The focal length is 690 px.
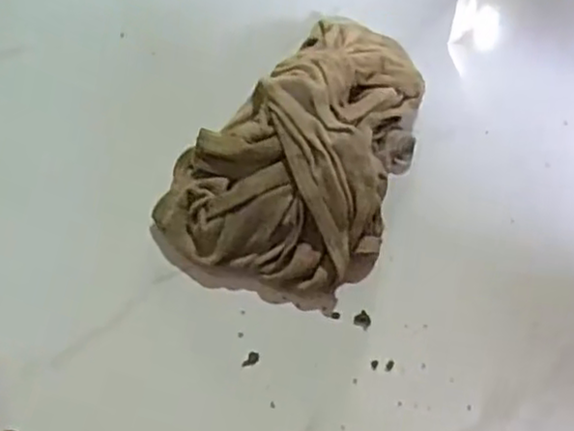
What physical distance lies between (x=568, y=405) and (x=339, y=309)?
0.505 feet

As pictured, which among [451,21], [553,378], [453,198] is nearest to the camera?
[553,378]

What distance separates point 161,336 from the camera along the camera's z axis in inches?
17.80

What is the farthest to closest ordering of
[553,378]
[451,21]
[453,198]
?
[451,21] → [453,198] → [553,378]

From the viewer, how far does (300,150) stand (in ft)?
1.407

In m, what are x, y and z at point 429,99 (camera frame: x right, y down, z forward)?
(0.104, -0.085, 0.501)

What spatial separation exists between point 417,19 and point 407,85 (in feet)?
0.257

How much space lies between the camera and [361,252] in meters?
0.444

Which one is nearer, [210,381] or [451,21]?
[210,381]

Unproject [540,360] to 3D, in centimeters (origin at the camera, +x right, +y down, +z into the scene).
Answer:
(16.0, 9.2, 42.6)

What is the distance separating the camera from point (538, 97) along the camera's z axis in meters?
0.496

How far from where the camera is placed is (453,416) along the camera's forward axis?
41.9cm

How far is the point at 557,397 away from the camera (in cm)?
41.9

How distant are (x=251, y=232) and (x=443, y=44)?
0.210 meters

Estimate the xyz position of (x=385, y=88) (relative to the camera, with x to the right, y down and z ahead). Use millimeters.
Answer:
(67, -86, 468)

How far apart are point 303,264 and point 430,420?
125 millimetres

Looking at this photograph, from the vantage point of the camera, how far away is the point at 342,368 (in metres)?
0.432

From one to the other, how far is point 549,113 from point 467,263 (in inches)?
5.18

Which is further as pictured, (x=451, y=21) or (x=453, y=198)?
(x=451, y=21)

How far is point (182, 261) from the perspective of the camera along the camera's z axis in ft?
1.520

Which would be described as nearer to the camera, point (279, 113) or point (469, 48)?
point (279, 113)

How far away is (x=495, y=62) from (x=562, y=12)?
67 mm

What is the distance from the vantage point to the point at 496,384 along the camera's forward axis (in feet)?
1.389
